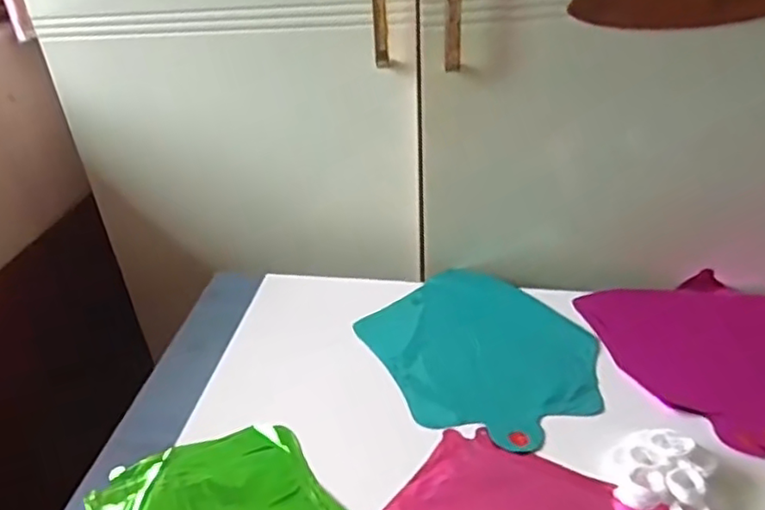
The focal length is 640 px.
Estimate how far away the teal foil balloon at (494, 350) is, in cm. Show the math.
Edges: (359, 337), (596, 337)
Real size ≈ 23.1 cm
Apparent size = 596 - 359 = 237 px
Depth = focal length * real size / apparent size = 640 * 23.1 / 237 = 62.4 cm
